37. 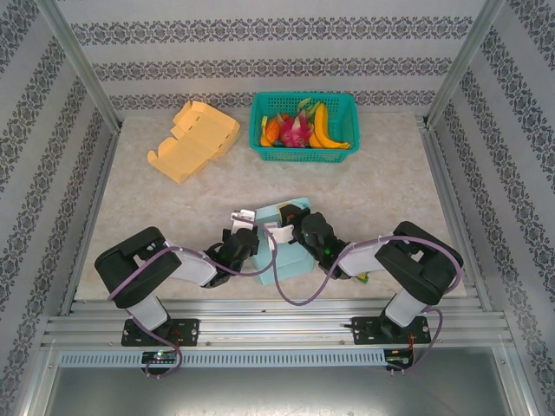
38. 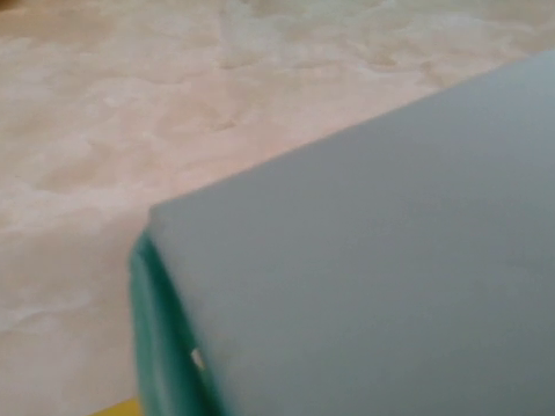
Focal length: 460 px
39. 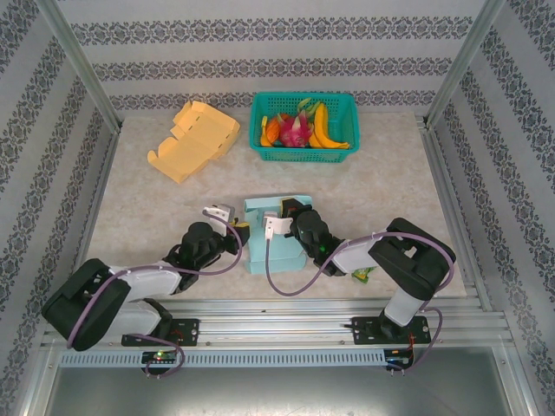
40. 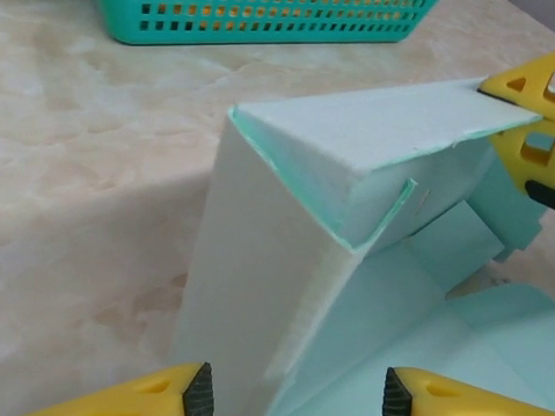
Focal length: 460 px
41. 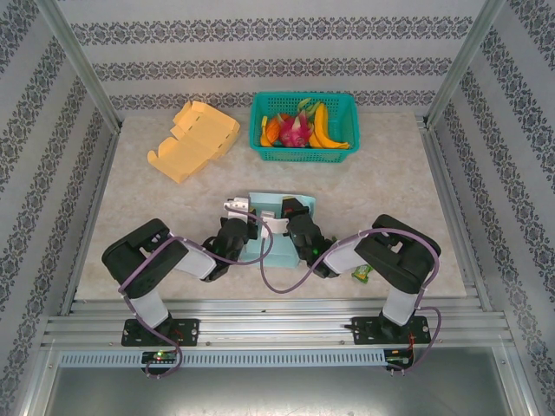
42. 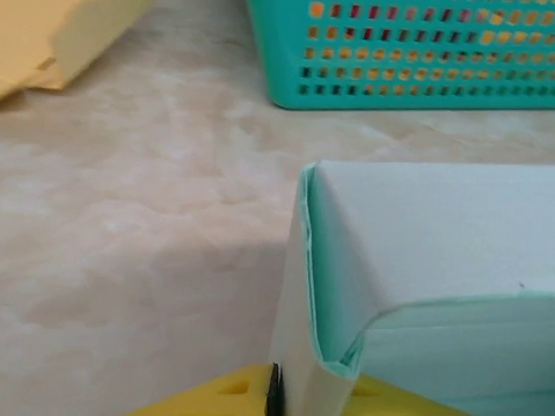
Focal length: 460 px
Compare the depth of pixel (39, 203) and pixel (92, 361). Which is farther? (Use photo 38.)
pixel (39, 203)
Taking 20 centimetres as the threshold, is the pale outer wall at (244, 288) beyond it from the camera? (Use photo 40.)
no
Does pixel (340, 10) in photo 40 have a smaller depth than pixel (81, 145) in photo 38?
no
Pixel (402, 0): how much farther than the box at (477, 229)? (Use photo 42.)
17.2 centimetres
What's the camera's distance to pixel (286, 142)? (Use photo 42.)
28.0 centimetres
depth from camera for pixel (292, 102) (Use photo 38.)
21.1 centimetres
